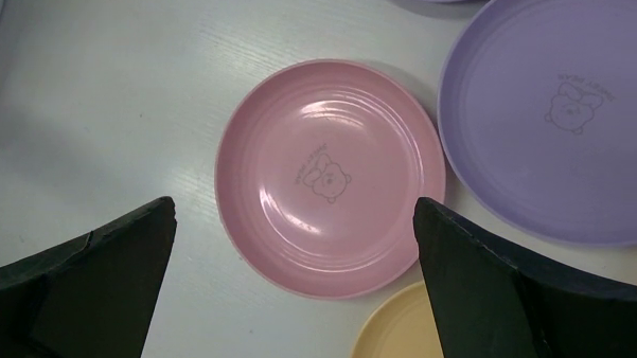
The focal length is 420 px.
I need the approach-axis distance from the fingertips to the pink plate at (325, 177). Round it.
5in forward.
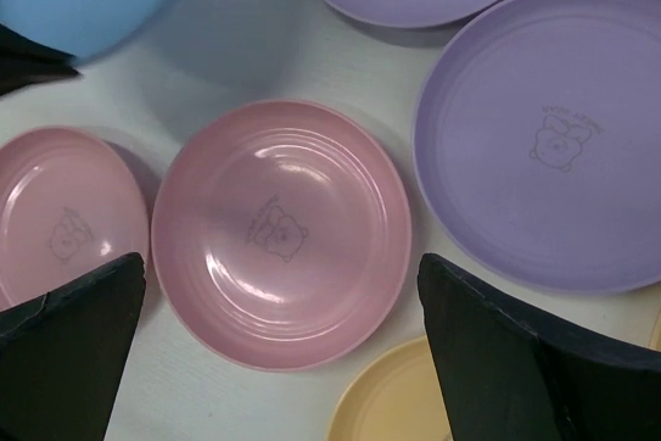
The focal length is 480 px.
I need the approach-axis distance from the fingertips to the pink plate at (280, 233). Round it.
5in forward.
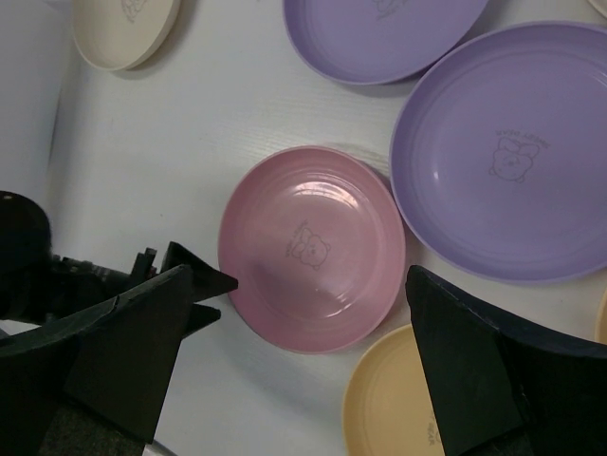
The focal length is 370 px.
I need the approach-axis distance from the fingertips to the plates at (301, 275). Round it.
5in forward.
